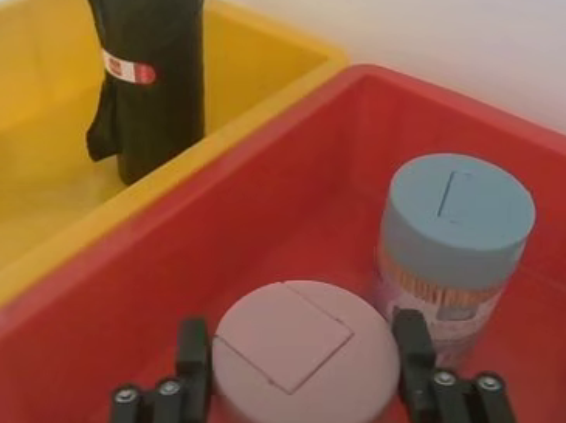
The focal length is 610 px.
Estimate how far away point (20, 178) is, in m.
0.327
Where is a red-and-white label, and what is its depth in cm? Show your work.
Position in the image: (132, 73)
Endpoints: (104, 63), (156, 79)
Apparent span = sqrt((156 - 104)**2 + (79 - 63)**2) = 54 px
Real span ~ 2.5 cm
Distance = focal length * real span / apparent span = 610 * 2.5 / 54 = 28.2 cm
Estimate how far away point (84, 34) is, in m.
0.359
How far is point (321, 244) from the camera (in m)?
0.300
